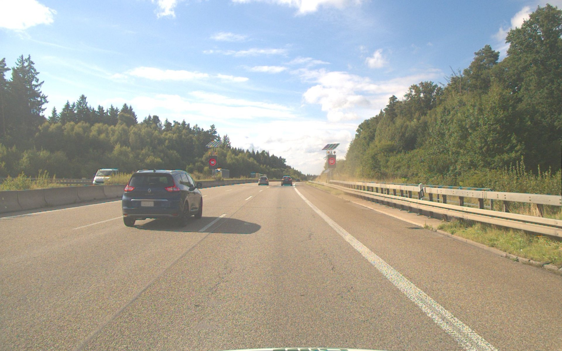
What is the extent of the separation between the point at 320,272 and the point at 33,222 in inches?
447

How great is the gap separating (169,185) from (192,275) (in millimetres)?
5141

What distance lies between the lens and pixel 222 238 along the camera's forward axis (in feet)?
38.5

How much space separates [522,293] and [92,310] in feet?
18.1

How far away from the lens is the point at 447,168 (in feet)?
199

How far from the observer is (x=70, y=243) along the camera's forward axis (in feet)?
34.9

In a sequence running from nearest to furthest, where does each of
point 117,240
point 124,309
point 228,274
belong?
point 124,309
point 228,274
point 117,240

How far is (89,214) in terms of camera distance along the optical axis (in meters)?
18.3

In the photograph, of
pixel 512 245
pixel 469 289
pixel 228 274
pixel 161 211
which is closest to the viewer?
pixel 469 289

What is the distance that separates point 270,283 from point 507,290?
3.31 m

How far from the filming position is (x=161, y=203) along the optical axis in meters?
12.0

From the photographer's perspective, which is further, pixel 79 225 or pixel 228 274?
pixel 79 225

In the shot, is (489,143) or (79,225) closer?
(79,225)

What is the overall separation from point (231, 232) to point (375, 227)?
4.81m

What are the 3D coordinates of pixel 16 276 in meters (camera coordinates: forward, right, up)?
(7.16, -4.08, -1.49)

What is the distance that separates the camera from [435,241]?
11.6 metres

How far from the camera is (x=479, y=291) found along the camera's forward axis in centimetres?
653

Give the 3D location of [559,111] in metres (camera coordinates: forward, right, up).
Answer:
(72.74, 42.17, 9.05)

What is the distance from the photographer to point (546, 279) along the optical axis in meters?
7.41

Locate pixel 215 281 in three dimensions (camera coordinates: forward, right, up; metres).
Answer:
(6.96, -1.04, -1.53)

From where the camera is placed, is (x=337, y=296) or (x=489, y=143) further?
(x=489, y=143)

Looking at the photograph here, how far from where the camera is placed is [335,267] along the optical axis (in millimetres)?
8192

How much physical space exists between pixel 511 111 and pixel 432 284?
54227mm
